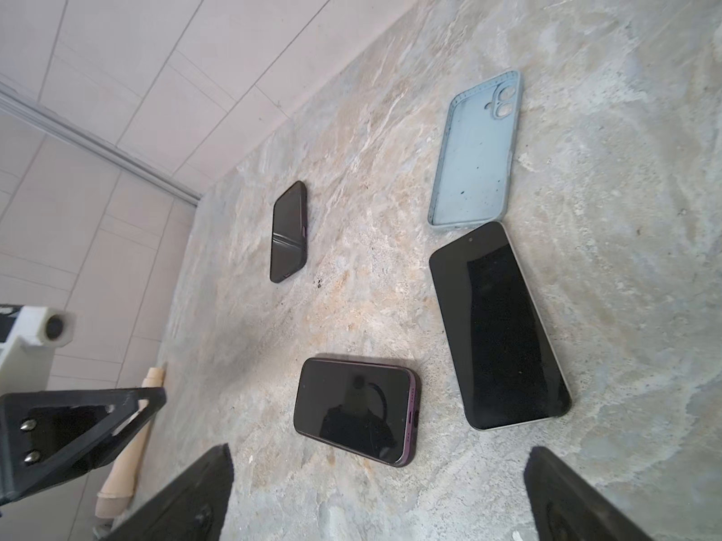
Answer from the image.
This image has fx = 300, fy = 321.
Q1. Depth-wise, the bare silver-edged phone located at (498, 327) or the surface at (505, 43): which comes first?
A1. the bare silver-edged phone located at (498, 327)

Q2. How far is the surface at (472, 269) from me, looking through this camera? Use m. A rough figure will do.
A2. around 0.25 m

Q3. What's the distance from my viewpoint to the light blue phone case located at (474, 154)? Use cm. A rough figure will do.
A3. around 30 cm

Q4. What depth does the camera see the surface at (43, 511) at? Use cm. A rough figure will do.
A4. around 53 cm

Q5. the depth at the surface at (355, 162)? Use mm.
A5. around 430 mm

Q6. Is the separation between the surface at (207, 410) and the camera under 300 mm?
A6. nope

